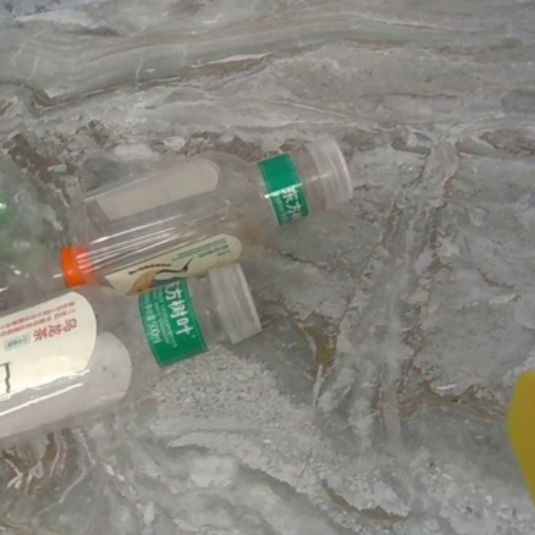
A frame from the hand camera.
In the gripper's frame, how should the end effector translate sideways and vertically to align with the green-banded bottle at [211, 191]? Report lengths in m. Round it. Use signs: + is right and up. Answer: -0.01, -0.07
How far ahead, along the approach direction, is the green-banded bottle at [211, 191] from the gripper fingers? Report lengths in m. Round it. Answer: 0.23
